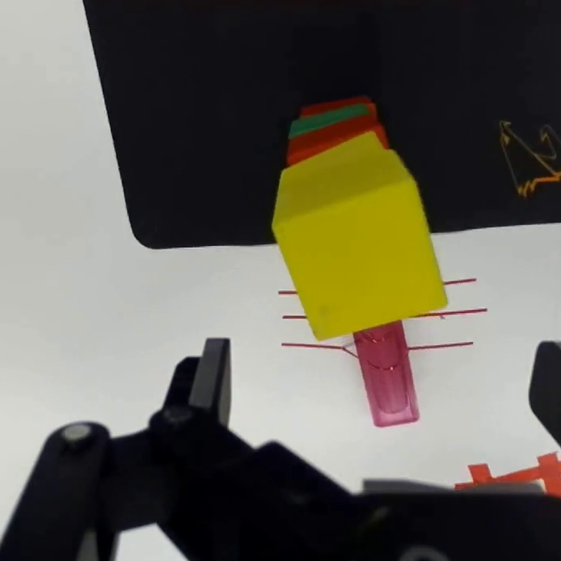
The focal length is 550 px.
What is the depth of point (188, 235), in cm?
46.2
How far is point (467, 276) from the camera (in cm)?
46.5
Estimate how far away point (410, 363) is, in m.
0.502
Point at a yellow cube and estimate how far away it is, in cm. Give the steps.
Position in the image: (348, 221)
Edges: (282, 256), (424, 214)
Size in the image = √((424 − 282)² + (256 − 214)²) = 148 px
Real size ≈ 4.9 cm
Depth = focal length × real size / size in the image = 550 × 4.9 / 148 = 18.2 cm
